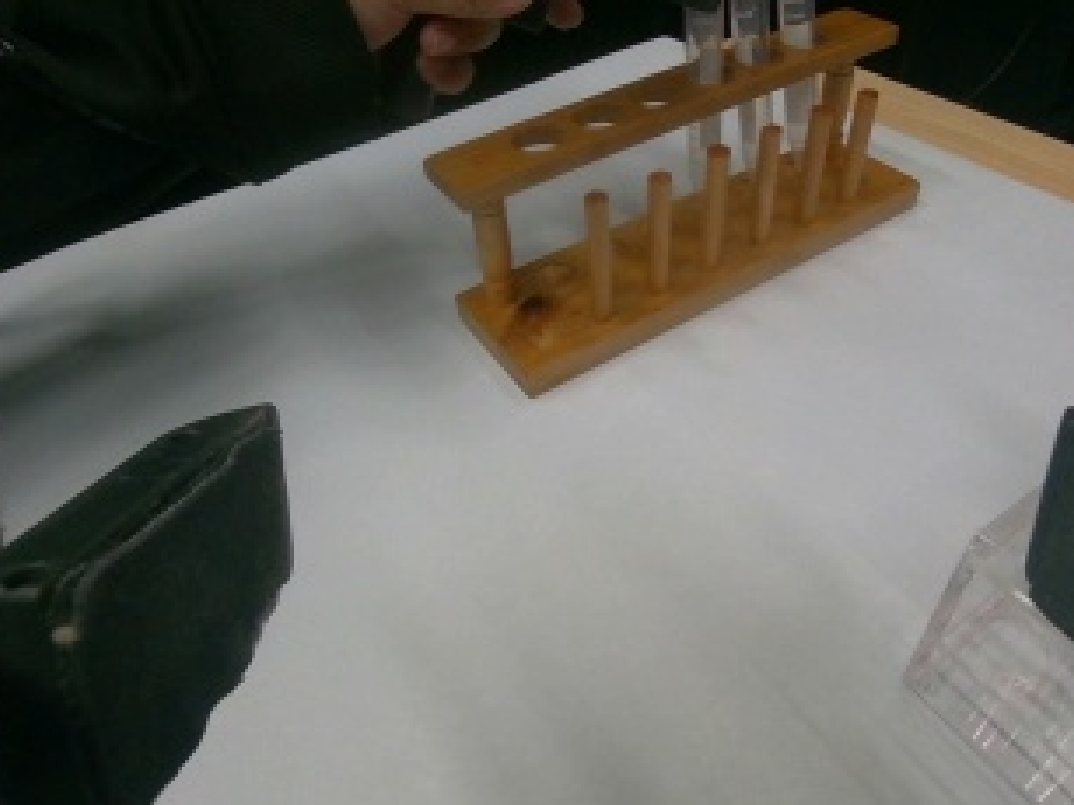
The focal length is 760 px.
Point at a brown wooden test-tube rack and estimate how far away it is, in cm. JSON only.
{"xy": [561, 313], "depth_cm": 33.6}
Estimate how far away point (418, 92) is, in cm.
30.9
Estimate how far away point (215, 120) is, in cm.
26.9
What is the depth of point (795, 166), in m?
0.396
